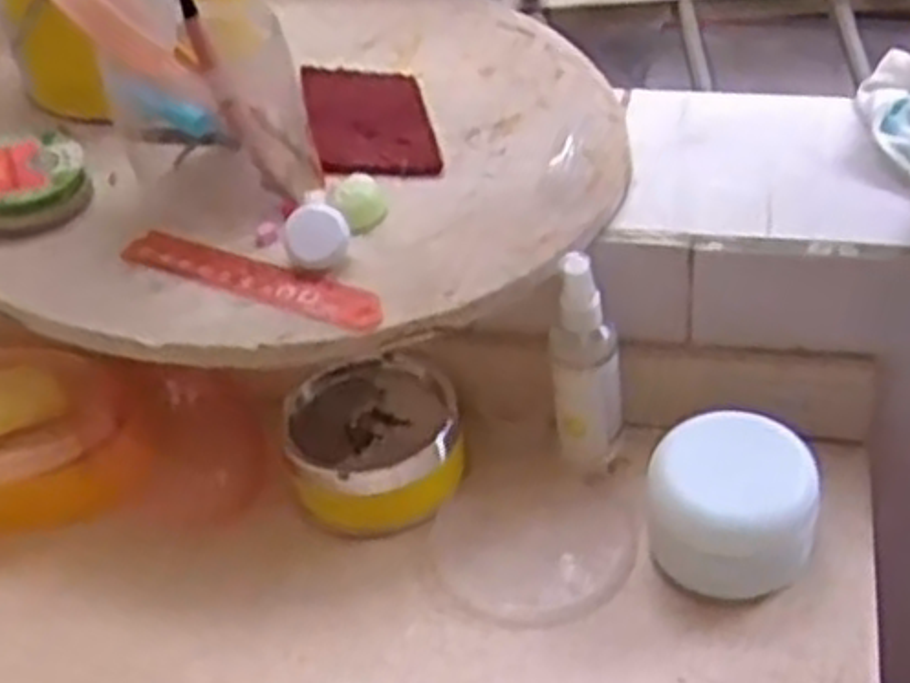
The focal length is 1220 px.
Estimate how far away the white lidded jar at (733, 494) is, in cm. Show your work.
Opposite edges: (733, 410), (733, 600)
Real size ≈ 10.4 cm
Size in pixels = 600 − 410 = 190 px
Distance from the camera = focal length × real size / size in pixels = 1220 × 10.4 / 190 = 66.8 cm
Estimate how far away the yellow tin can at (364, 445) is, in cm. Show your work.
Opposite edges: (284, 449), (466, 451)
Real size ≈ 10.6 cm
Size in pixels = √((466 − 284)² + (451 − 449)²) = 182 px
Distance from the camera = focal length × real size / size in pixels = 1220 × 10.6 / 182 = 71.1 cm
